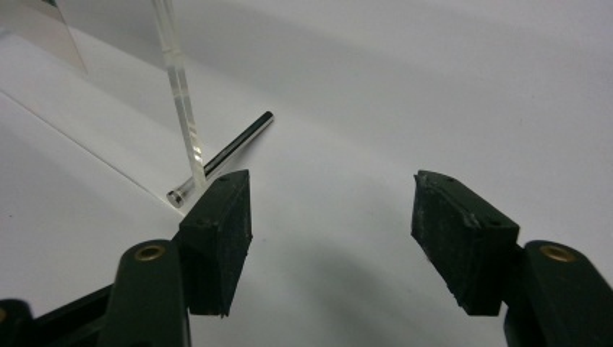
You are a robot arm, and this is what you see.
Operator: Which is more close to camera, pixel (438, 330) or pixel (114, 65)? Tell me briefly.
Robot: Of the two, pixel (438, 330) and pixel (114, 65), the one nearest the camera is pixel (438, 330).
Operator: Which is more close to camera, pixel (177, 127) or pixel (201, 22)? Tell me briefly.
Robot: Between pixel (177, 127) and pixel (201, 22), the one that comes first in depth is pixel (177, 127).
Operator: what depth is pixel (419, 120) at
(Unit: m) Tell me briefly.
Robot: Pixel (419, 120) has a depth from the camera of 0.172 m.
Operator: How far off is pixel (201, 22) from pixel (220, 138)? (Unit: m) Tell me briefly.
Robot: The direct distance between pixel (220, 138) and pixel (201, 22) works out to 0.113 m.
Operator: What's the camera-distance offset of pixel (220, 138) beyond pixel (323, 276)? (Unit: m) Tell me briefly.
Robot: In this image, pixel (220, 138) is behind pixel (323, 276) by roughly 0.041 m.
